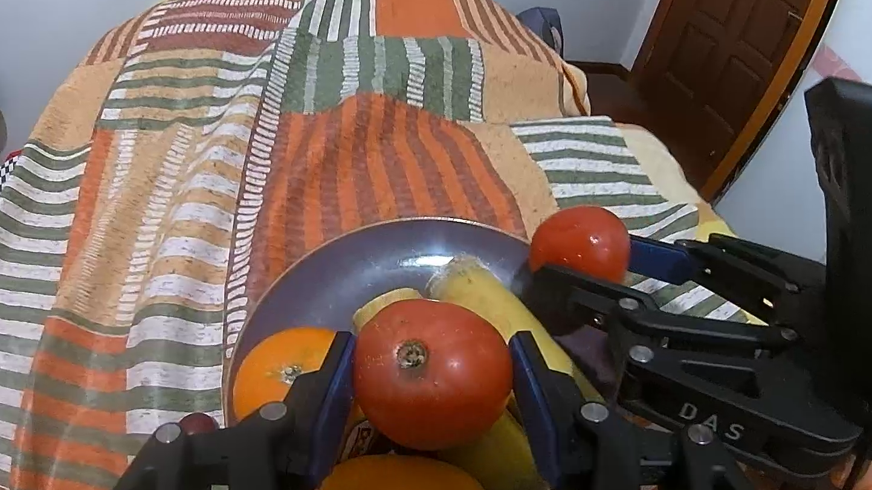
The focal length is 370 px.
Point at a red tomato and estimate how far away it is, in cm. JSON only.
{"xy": [431, 372], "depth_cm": 9.3}
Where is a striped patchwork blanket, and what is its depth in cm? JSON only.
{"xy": [253, 128], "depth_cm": 24.5}
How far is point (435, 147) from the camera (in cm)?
28.2
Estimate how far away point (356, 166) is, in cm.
26.0
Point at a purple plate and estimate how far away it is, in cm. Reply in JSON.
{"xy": [338, 279], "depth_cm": 19.1}
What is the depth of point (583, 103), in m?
0.456
